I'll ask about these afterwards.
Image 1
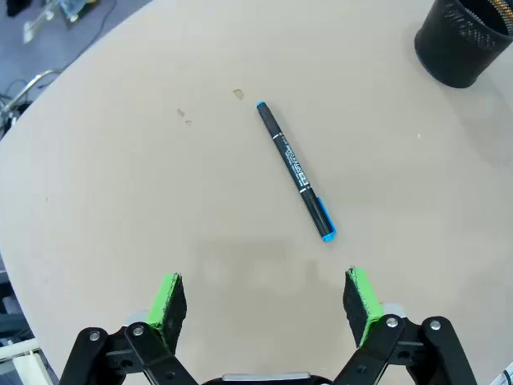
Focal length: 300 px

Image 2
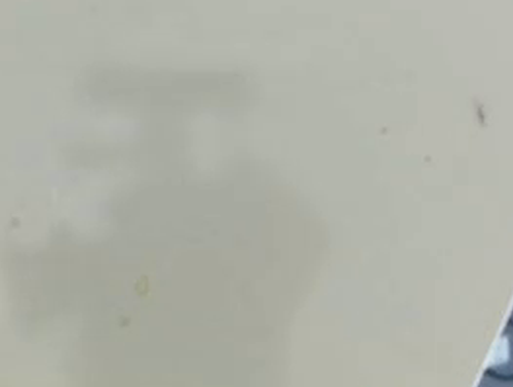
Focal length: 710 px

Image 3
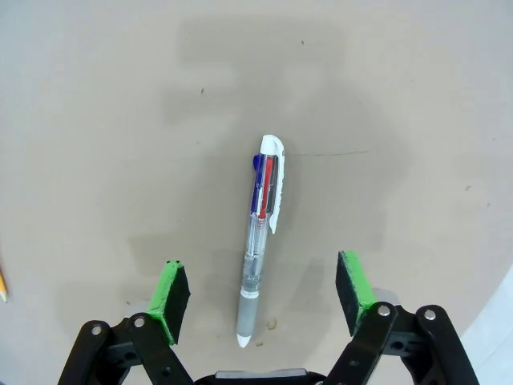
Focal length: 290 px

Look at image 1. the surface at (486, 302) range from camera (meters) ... 0.210
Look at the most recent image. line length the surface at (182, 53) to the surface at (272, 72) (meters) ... 0.043
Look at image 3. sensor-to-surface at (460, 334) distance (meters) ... 0.239
